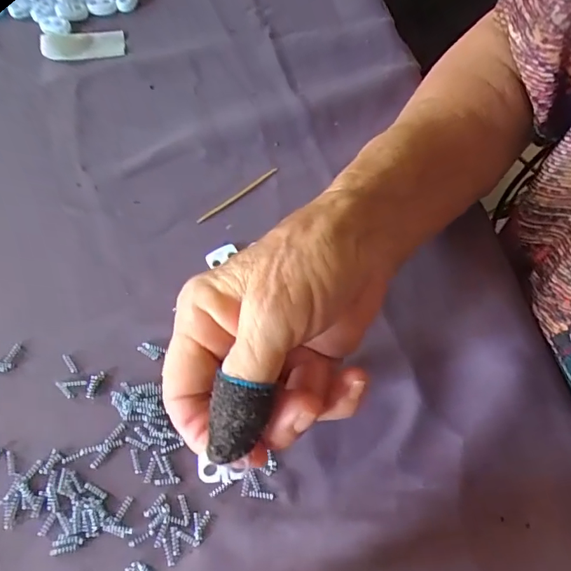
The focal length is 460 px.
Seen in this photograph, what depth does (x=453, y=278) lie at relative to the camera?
10.16 inches

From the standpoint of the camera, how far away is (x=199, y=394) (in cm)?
18.1

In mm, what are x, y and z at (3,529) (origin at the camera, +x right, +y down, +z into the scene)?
(-129, 112, 211)

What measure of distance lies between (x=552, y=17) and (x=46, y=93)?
11.98 inches

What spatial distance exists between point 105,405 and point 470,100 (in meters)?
0.247

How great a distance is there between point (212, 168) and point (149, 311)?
0.101 m

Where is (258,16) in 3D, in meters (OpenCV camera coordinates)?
(-0.020, -0.202, 0.352)

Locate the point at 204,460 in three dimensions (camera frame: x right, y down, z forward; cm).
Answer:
(-3.0, 6.5, 17.1)

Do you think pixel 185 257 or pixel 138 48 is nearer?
pixel 185 257

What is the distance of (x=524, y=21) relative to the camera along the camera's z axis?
239 mm

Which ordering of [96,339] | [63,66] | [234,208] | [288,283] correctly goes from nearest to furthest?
[288,283]
[96,339]
[234,208]
[63,66]

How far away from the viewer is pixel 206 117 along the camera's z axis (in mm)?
309

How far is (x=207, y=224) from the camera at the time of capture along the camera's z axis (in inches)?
10.99

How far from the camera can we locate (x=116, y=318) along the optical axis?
0.826 ft

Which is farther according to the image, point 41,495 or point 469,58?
point 469,58

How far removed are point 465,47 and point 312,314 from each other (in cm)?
20.7

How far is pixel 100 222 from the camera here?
280mm

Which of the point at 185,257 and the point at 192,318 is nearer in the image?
the point at 192,318

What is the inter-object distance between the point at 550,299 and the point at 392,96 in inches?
6.63

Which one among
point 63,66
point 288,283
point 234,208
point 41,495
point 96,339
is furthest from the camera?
point 63,66

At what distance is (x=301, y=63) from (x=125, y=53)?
126 mm

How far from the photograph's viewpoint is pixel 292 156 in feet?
0.985

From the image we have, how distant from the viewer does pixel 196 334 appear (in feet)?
0.593
